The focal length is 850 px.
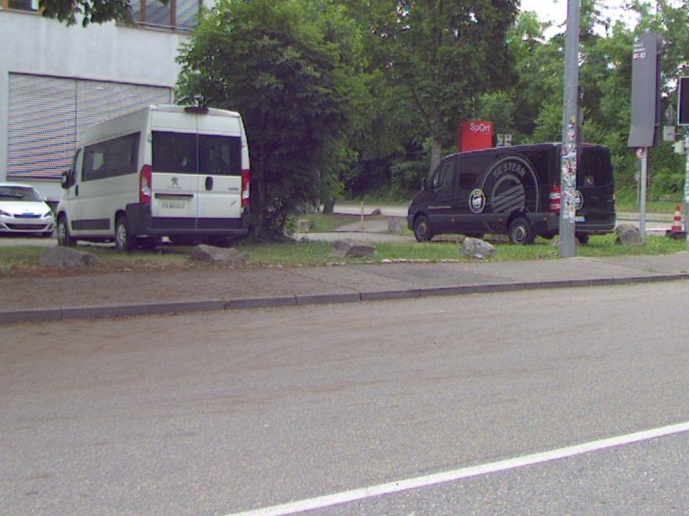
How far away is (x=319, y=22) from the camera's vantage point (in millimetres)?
18140

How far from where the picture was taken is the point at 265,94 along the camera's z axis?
1750 centimetres

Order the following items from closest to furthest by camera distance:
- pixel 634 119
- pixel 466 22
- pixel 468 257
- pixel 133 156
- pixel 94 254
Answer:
pixel 94 254
pixel 133 156
pixel 468 257
pixel 634 119
pixel 466 22

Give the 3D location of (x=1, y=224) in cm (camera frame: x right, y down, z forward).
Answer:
(-950, -89, 2322)

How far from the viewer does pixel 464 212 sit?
21023 mm

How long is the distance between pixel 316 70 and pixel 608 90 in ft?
128

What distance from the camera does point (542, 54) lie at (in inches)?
2343

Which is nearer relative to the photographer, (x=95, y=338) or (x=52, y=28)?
(x=95, y=338)

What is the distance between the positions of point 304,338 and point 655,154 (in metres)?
47.9

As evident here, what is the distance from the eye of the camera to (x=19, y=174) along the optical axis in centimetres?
2791

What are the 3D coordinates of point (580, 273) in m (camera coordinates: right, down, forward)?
(3.80, 0.23, 14.02)

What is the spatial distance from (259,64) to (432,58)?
11.2m

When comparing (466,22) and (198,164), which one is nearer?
(198,164)

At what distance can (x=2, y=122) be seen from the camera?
90.2 ft

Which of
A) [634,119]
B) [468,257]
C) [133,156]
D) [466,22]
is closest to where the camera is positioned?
[133,156]

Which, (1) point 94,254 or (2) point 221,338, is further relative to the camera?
(1) point 94,254

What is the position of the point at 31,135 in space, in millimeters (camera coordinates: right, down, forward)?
(-10552, -3967, 28099)

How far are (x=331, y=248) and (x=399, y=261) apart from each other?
1372mm

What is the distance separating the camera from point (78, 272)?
1153 centimetres

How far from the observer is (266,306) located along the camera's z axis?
33.7 feet

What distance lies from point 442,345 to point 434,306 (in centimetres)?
233

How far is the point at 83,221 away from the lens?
15.8 metres

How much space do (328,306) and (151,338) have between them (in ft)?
9.25
